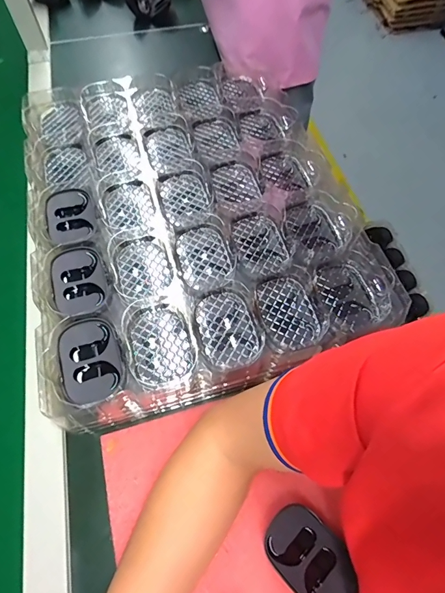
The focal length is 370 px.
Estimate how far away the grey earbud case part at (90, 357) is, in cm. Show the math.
Endpoints: (89, 319), (89, 404)
True size ≈ 8.6 cm
Size in the image = 404 − 319 = 85 px
Distance from the camera = focal length × true size / size in the image = 370 × 8.6 / 85 = 37.4 cm
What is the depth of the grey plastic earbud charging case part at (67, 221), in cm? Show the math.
Endpoints: (70, 189), (70, 244)
True size ≈ 6.9 cm
Size in the image = 244 − 189 = 55 px
Distance from the camera = focal length × true size / size in the image = 370 × 6.9 / 55 = 46.4 cm
